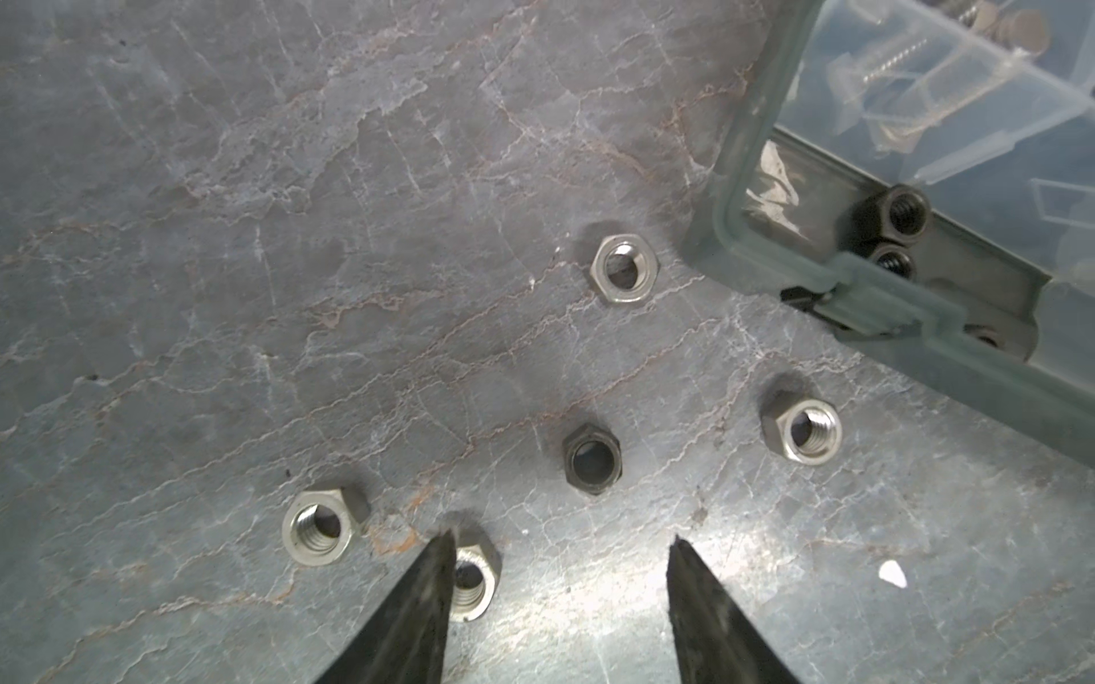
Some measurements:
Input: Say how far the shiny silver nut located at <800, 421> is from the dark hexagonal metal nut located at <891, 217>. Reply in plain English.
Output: Close to 8.2 cm.
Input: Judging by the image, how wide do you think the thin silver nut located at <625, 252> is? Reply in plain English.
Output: Just about 2.5 cm.
